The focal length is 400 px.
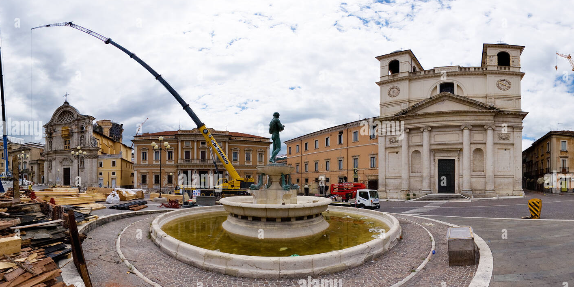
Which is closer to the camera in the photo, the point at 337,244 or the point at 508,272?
the point at 508,272

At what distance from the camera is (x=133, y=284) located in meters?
7.07

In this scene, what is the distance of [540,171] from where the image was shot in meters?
70.0

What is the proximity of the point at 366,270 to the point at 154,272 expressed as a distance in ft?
14.8

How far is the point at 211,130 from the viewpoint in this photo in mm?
63298

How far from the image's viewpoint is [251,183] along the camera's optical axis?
31423 millimetres

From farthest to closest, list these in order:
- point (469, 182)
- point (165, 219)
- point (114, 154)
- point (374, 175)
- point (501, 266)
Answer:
point (114, 154) > point (374, 175) > point (469, 182) > point (165, 219) > point (501, 266)

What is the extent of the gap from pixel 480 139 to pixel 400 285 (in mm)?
39236

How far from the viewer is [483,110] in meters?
43.4

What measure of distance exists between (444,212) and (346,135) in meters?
32.4

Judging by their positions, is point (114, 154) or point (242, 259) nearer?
point (242, 259)

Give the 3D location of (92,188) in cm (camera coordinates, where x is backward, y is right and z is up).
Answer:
(-3229, -1740, -397)

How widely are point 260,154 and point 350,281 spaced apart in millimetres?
57739

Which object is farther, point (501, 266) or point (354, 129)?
point (354, 129)

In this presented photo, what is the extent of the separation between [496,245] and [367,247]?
4025mm

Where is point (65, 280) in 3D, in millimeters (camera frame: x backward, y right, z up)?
(-6669, -4241, -2617)

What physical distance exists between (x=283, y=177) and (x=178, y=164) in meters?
47.7

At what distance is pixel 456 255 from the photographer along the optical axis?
31.0ft

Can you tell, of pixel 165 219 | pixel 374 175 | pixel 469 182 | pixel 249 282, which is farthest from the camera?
pixel 374 175

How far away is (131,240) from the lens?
10760 millimetres

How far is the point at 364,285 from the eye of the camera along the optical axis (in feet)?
25.5

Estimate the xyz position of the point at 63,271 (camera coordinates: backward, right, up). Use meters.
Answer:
(-7.10, -4.56, -2.60)

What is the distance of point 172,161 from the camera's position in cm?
6022
